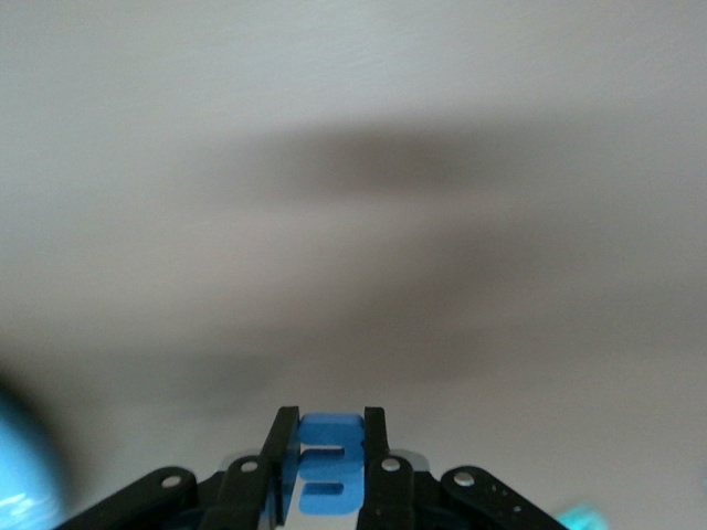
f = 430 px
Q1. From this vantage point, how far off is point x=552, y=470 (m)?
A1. about 0.251 metres

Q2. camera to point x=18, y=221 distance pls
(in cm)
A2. about 20.6 centimetres

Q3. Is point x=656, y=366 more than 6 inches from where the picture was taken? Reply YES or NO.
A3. YES

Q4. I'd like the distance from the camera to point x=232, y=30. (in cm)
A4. about 17.3 centimetres

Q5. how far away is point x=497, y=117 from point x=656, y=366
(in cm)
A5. about 15.7 centimetres

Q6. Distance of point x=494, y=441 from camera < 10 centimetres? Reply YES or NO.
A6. NO

